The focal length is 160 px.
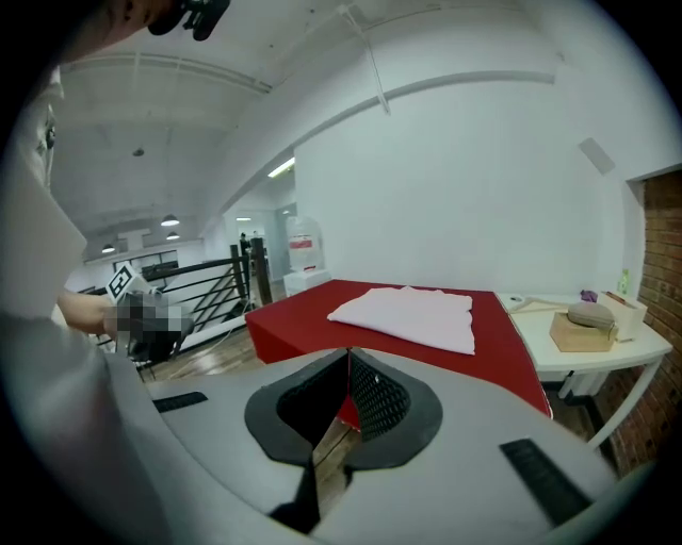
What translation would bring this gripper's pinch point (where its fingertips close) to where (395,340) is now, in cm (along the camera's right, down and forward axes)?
(16.1, 17.1, 38.0)

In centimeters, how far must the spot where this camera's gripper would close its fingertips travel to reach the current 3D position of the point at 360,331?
48.6

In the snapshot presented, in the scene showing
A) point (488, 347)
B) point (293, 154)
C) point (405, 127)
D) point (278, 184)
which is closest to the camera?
point (488, 347)

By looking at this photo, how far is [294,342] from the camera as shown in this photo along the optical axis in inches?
20.53

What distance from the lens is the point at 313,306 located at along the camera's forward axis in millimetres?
841

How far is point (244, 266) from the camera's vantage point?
7.236ft

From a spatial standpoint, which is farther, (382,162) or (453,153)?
(382,162)

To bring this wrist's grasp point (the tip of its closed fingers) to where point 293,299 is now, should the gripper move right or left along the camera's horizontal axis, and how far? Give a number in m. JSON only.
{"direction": "left", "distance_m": 0.331}

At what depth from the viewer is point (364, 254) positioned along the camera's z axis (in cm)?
117.8

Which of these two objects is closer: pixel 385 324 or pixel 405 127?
pixel 385 324

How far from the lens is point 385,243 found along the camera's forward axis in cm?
107.0

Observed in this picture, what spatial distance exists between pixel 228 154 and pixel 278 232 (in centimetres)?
235.3

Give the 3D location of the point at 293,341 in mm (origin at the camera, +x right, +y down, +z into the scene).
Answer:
(-193, 250, 529)

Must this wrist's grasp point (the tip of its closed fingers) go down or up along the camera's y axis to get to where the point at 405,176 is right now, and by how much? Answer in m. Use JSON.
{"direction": "up", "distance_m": 0.651}

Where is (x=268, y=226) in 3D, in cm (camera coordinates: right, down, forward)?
(-228.2, -127.6, 423.5)

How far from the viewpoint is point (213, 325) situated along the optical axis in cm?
206.1

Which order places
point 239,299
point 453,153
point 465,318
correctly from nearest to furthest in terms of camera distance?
point 465,318 → point 453,153 → point 239,299

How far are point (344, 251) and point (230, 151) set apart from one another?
10.284 feet

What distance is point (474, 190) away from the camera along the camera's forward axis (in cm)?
69.9

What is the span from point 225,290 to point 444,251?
3.11m

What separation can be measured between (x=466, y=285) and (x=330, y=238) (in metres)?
1.04

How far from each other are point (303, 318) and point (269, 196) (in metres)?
4.51

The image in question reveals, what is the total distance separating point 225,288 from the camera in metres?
2.37

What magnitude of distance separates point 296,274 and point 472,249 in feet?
4.04

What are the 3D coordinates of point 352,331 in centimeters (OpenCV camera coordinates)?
(1.5, 22.3, 56.9)

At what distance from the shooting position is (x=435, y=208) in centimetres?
84.8

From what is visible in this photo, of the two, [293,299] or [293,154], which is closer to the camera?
[293,299]
